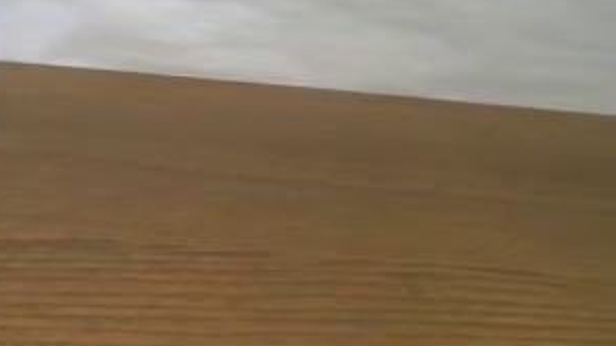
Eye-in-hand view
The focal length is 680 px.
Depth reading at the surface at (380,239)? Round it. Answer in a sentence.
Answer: I'd say 0.45m.
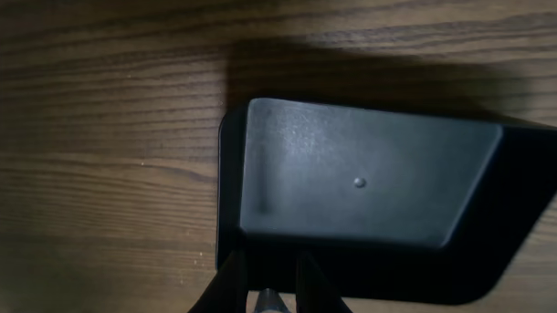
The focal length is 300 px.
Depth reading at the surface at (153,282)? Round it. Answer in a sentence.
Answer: I'd say 0.25m.
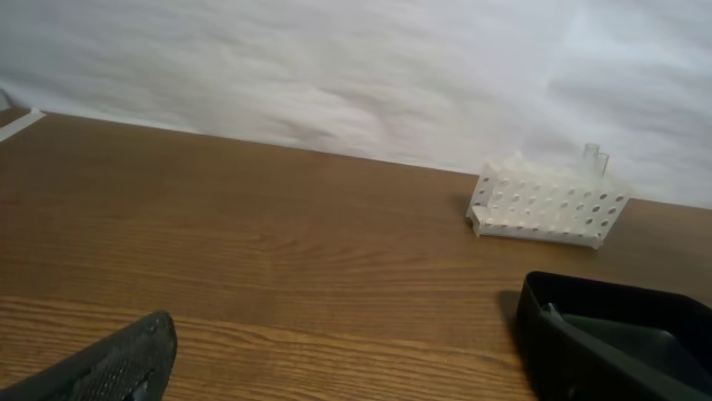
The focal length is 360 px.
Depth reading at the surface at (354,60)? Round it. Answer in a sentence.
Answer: I'd say 0.56m.
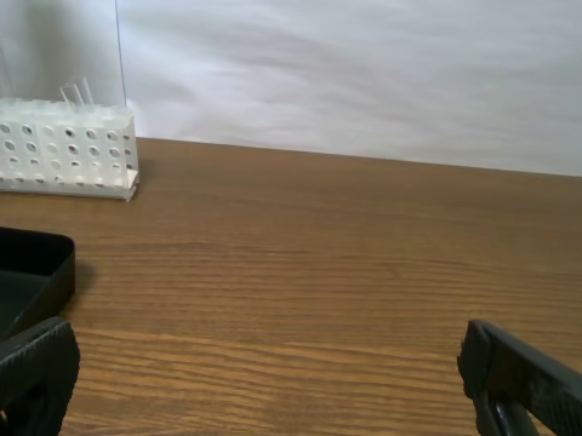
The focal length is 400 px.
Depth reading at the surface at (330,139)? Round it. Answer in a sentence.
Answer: I'd say 0.63m.
